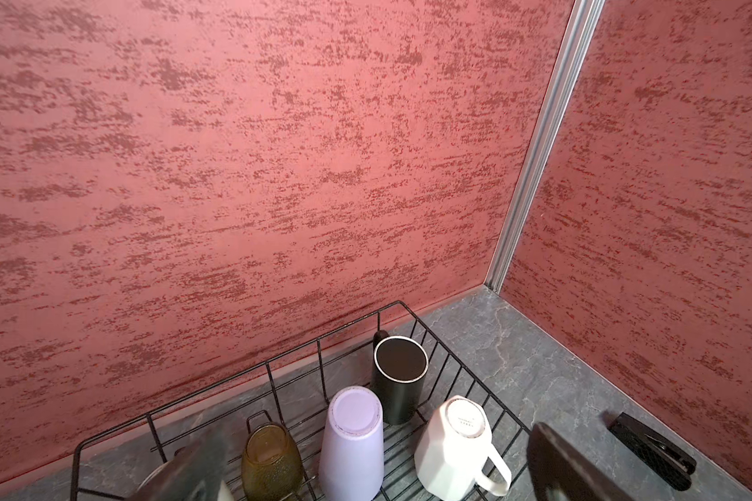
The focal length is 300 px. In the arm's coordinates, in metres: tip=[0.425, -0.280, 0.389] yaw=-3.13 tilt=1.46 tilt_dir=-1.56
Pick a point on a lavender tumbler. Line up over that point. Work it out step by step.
Lavender tumbler: at (351, 449)
Going straight down, the gripper lands: below the image
Gap right in the image: about -0.008 m
Gap up in the image: about 0.122 m
Image right, in the arm's axes = (cos(yaw), sin(yaw)) = (cos(-3.13), sin(-3.13)) = (-1.000, -0.012)
Image up, in the arm's axes = (-sin(yaw), cos(yaw)) = (0.012, -1.000)
Move = gap right * image right + gap up * image up = -0.008 * (-1.000, -0.012) + 0.122 * (0.012, -1.000) = (0.009, -0.122) m
New position = tip + move = (0.425, -0.280) + (0.009, -0.122) = (0.434, -0.402) m
Distance to move = sqrt(0.009^2 + (-0.122)^2) = 0.122 m
Lined up already (within 0.02 m)? 0.122 >= 0.02, so no
